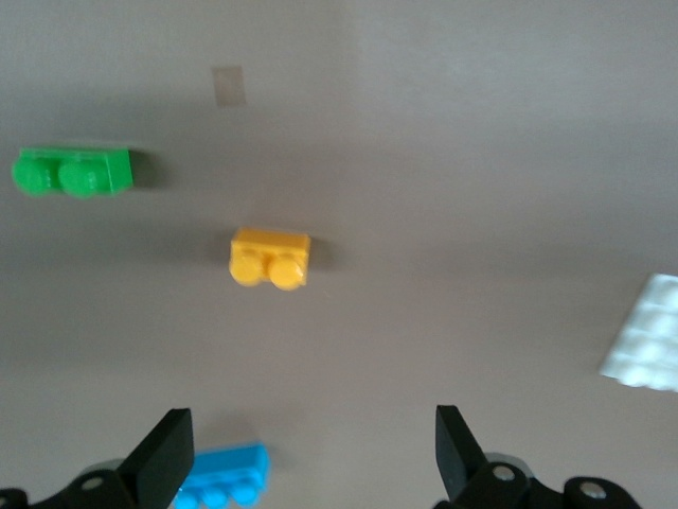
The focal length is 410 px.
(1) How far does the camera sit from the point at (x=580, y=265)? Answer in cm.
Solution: 40.3 centimeters
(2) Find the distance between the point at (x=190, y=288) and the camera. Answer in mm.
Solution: 394 millimeters
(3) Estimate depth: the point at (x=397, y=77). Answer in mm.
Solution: 329 millimeters
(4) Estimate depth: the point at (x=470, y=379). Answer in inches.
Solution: 17.8 inches
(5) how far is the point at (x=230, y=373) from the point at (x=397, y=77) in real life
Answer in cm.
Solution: 33.0 centimeters
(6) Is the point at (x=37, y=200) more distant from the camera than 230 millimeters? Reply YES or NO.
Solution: YES
